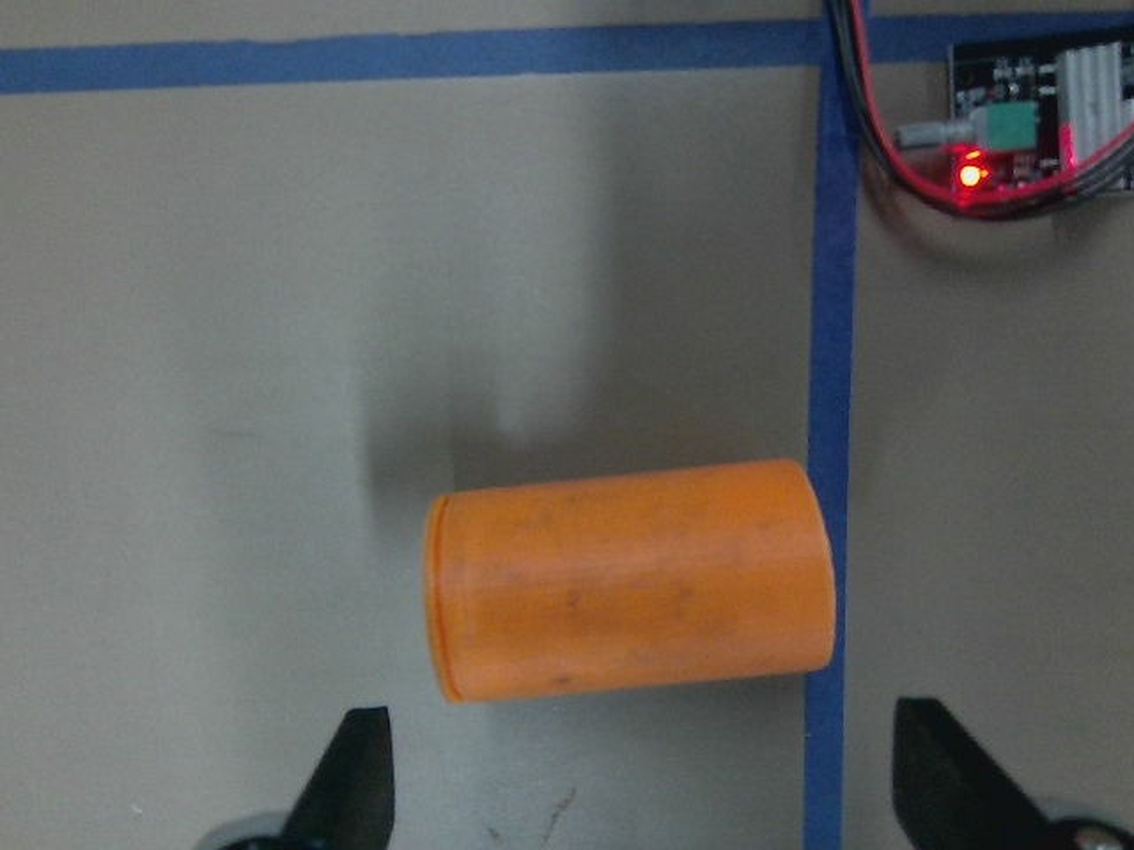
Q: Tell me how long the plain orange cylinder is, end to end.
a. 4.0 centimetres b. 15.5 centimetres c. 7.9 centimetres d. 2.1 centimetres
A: c
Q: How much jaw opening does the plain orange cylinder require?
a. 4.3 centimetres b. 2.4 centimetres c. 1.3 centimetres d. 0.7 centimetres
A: a
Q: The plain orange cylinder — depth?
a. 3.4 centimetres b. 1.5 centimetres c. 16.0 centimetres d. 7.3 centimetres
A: c
